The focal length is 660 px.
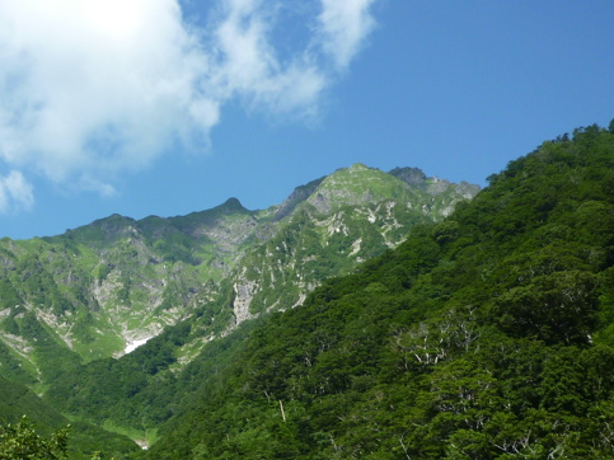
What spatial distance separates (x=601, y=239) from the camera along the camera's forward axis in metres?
77.7

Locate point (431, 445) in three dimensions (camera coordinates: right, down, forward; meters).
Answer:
(9.60, 17.18, 52.25)

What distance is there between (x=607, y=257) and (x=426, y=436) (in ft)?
115

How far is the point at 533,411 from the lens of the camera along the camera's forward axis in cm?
4609

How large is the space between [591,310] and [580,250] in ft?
35.6

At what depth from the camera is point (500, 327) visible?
65.1 m

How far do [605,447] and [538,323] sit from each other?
89.3 ft

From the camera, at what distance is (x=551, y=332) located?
207 ft

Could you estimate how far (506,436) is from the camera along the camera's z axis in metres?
44.5

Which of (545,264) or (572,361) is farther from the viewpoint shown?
(545,264)

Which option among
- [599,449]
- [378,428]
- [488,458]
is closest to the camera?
[599,449]

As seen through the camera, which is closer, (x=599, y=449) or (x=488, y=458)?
(x=599, y=449)

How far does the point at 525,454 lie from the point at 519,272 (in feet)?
110

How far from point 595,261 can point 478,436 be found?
1364 inches

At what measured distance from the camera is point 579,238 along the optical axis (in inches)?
3077

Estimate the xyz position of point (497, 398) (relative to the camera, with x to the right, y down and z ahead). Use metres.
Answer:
(13.80, 12.69, 50.14)

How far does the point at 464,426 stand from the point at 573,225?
131 feet

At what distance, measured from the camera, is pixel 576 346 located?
5710 centimetres

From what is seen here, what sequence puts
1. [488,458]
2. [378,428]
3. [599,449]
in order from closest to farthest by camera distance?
[599,449]
[488,458]
[378,428]

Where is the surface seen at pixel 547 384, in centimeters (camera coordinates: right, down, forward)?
(1733, 1163, 5056)

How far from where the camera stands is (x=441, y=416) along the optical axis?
4948 centimetres

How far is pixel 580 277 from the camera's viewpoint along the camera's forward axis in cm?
6371
